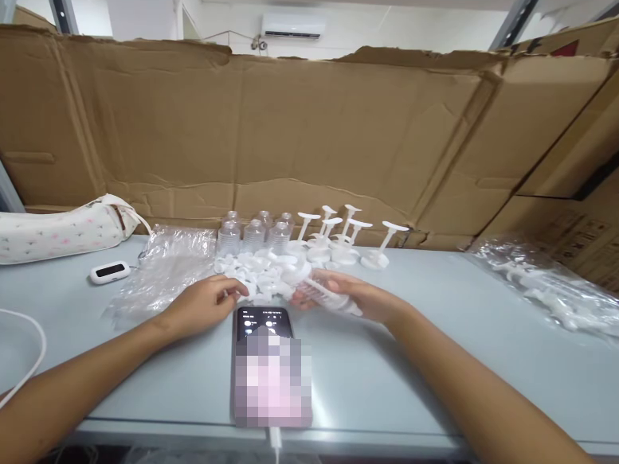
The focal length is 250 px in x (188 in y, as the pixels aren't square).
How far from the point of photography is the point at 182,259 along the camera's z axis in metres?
0.43

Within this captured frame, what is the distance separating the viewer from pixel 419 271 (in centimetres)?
69.6

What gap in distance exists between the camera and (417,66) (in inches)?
17.22

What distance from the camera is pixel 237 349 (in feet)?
1.01

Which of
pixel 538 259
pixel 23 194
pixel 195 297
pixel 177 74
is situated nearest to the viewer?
pixel 195 297

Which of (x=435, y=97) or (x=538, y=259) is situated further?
(x=538, y=259)

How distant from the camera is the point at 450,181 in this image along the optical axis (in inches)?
23.92

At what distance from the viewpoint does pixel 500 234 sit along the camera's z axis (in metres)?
0.72

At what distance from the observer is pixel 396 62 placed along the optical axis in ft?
1.39

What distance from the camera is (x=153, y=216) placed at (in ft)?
1.64

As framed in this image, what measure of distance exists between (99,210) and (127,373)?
337 mm

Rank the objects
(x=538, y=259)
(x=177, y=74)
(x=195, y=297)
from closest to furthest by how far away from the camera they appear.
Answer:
(x=195, y=297)
(x=177, y=74)
(x=538, y=259)

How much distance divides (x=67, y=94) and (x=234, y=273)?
50.7cm

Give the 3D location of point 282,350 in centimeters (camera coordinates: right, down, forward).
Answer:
(-3.8, 19.2, 33.5)

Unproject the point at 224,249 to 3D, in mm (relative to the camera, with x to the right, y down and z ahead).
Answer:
(-171, 46, 483)

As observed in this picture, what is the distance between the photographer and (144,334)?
0.25 m

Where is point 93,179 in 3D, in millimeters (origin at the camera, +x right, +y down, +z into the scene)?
(-452, -143, 417)

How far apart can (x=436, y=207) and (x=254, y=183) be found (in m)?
0.40

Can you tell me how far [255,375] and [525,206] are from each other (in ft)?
2.25

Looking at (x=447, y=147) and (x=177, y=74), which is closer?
(x=177, y=74)

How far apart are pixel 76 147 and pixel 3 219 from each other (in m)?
0.21

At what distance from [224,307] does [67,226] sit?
0.34 m
